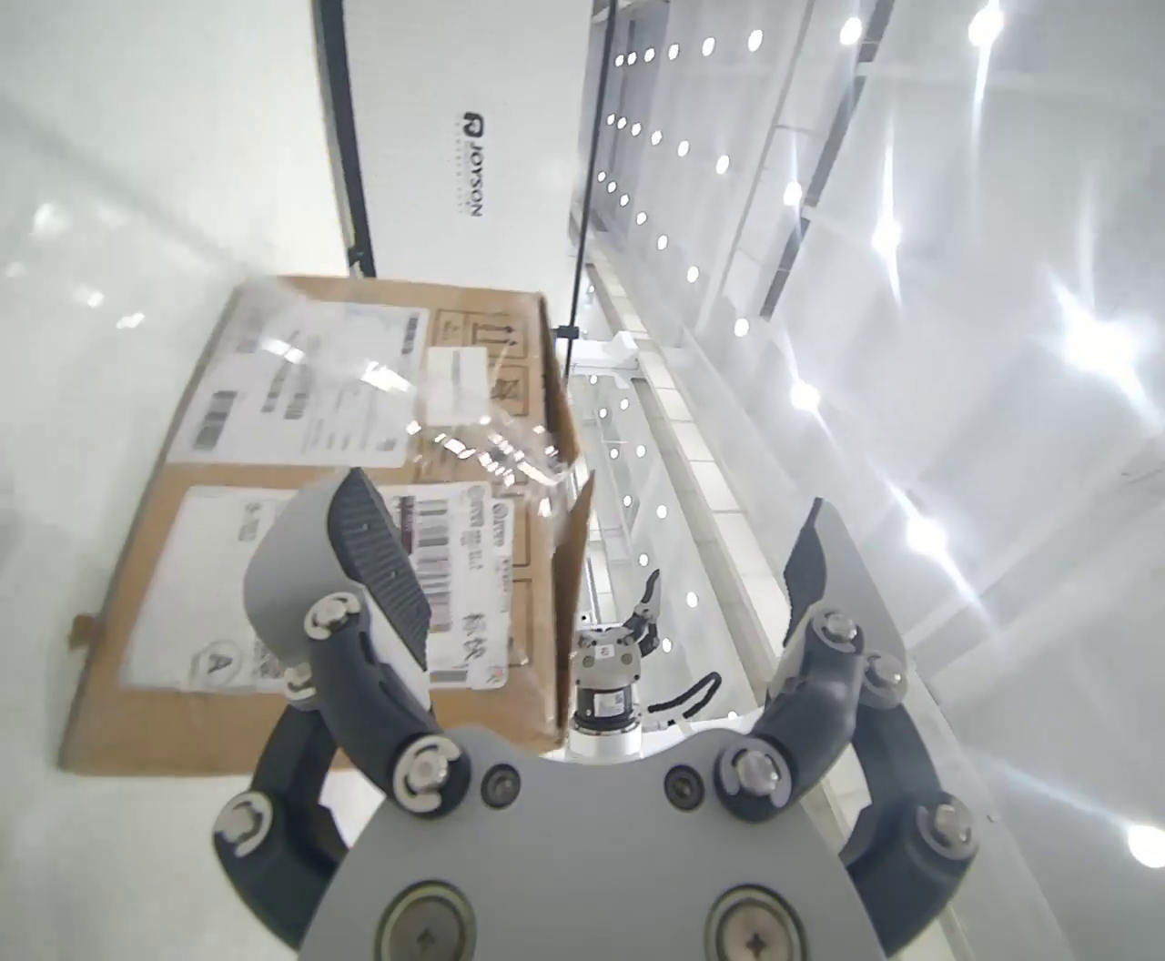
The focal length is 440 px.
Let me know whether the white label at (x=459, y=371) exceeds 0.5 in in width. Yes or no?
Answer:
yes
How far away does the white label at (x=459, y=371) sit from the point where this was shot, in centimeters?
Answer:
Seen from the camera, the white label at (x=459, y=371) lies at a depth of 21.8 cm.
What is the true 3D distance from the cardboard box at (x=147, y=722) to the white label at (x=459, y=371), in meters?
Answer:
The white label at (x=459, y=371) lies at a distance from the cardboard box at (x=147, y=722) of about 0.177 m.
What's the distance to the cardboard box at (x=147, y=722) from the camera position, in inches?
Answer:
From the viewpoint of this photo, the cardboard box at (x=147, y=722) is 5.0 in away.
